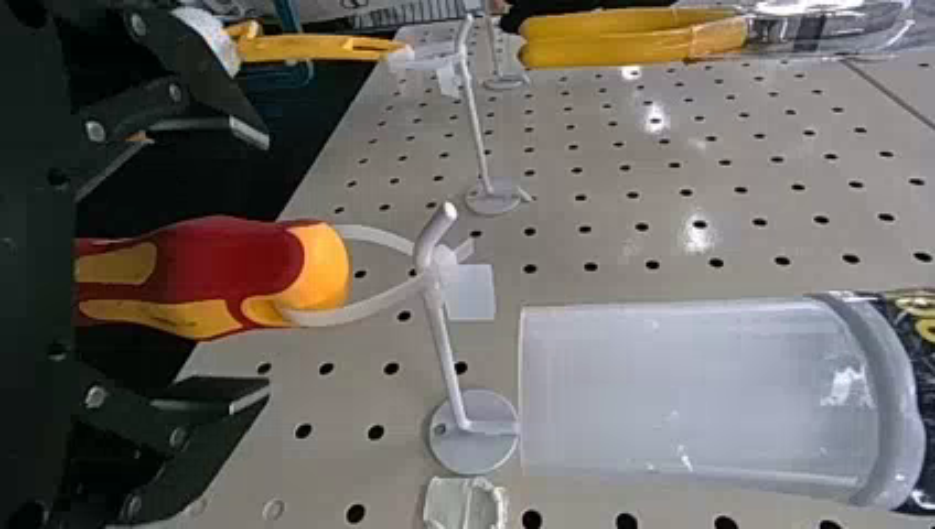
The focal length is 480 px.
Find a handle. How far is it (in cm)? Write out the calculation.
Pixel: (197, 281)
Endpoints: (211, 217), (211, 338)
Span in the image = 338 - 217 = 121 px
Physical span ≈ 3.0 cm
Distance = focal length · physical span / span in the image = 480 · 3.0 / 121 = 11.9 cm
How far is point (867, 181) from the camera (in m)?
0.256
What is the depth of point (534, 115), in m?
0.361
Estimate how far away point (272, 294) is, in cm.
11.0
